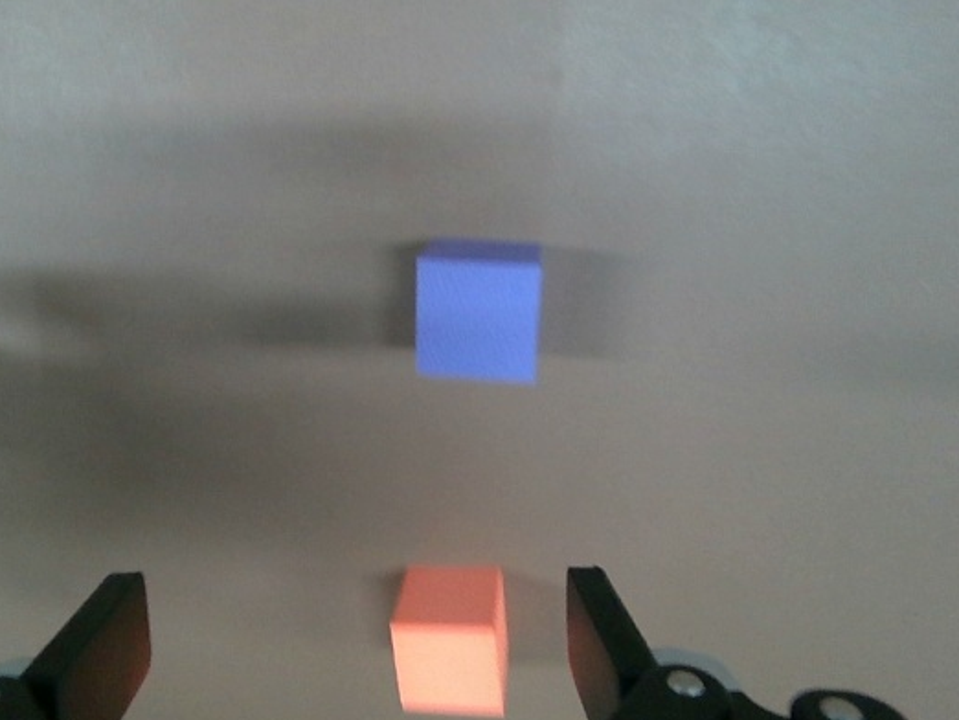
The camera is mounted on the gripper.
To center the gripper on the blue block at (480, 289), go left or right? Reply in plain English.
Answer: With respect to the fingers, the blue block at (480, 289) is located on the right.
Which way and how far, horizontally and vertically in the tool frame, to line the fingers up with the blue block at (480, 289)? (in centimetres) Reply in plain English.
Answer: To center the blue block at (480, 289) on the tool axis, the gripper moves 4.9cm to the right and 5.5cm up.
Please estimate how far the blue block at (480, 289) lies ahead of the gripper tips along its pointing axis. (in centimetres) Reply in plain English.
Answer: The remaining forward travel before the fingers are even with the blue block at (480, 289) is 18.7cm.
